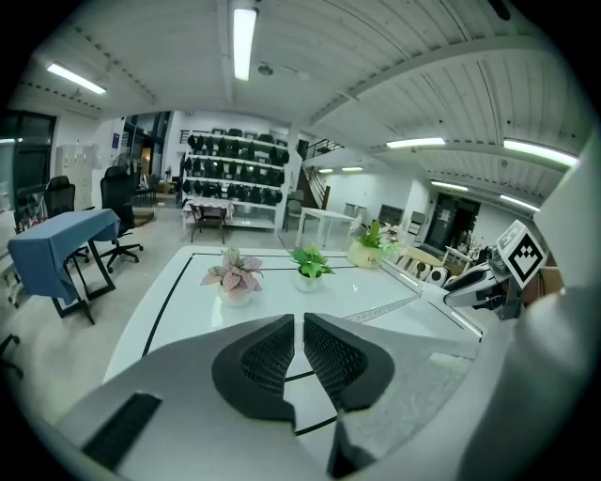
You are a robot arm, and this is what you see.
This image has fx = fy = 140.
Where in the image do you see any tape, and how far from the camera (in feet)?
(380, 311), 0.9 ft
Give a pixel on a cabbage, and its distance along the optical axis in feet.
I don't see the cabbage anywhere in the frame.
